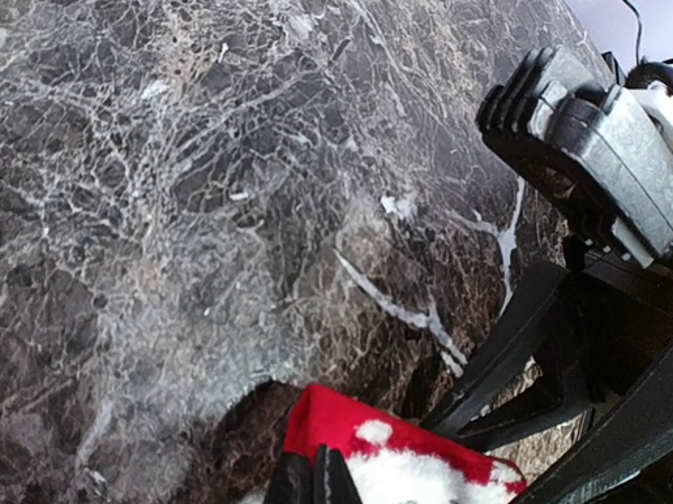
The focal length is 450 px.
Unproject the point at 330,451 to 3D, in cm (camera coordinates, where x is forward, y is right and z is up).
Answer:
(8.5, -0.1, -4.1)

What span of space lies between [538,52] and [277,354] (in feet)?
0.332

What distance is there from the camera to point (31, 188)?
0.297 ft

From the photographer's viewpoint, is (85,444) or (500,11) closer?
(85,444)

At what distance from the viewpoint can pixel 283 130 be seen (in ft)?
0.458

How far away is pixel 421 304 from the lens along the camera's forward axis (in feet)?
0.520

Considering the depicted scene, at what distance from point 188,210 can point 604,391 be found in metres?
0.159

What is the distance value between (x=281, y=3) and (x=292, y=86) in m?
0.039

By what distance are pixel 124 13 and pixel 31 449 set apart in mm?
125

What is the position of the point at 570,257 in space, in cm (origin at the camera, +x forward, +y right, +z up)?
(13.7, 7.9, -0.2)

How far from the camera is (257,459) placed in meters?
0.111

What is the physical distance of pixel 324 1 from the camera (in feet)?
0.548

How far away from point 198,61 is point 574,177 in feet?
0.364

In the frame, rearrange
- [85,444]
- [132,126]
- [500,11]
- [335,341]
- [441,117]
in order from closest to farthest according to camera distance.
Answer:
[85,444], [132,126], [335,341], [441,117], [500,11]

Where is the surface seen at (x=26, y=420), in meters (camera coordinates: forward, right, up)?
(0.079, -0.069, -0.039)

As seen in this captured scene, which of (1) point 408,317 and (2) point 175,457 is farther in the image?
(1) point 408,317

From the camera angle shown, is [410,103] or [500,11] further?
[500,11]

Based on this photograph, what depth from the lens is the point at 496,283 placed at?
0.621 feet

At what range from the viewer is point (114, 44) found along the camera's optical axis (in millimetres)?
110

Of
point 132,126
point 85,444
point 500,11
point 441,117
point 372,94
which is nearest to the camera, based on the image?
point 85,444

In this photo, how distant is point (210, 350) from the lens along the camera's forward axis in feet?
0.362

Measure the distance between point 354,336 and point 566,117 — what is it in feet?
0.293

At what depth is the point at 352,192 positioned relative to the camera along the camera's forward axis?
0.494 feet
